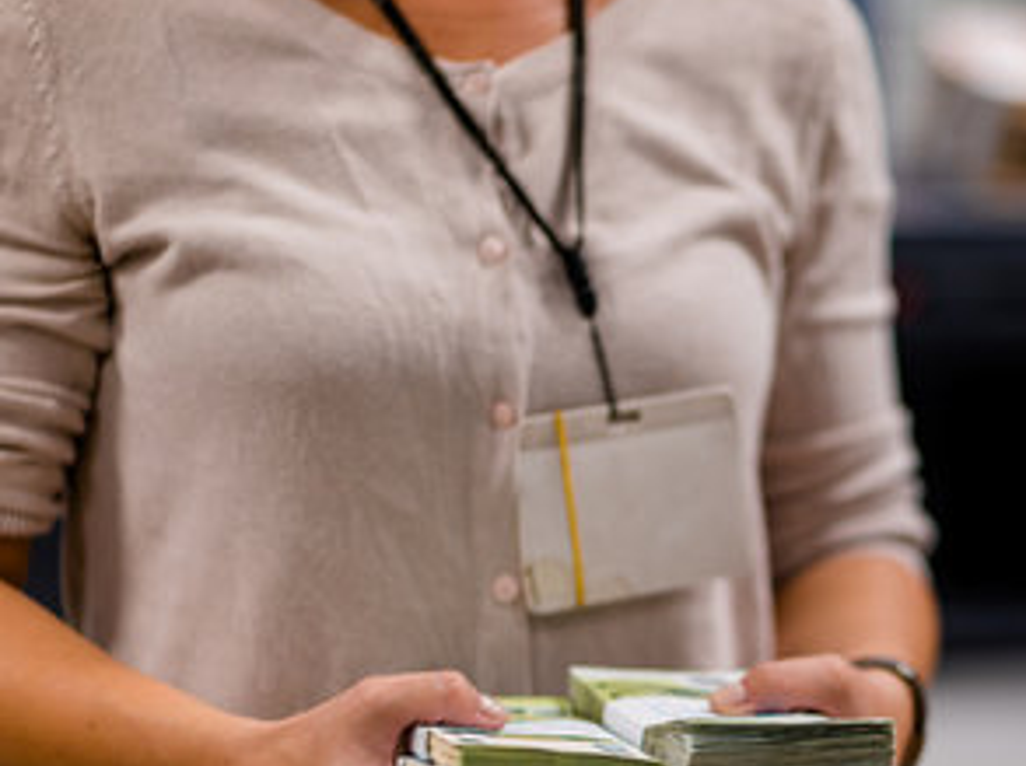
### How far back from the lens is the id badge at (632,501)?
Roughly 135.4 cm.

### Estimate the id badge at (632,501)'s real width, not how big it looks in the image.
Roughly 9.5 cm.

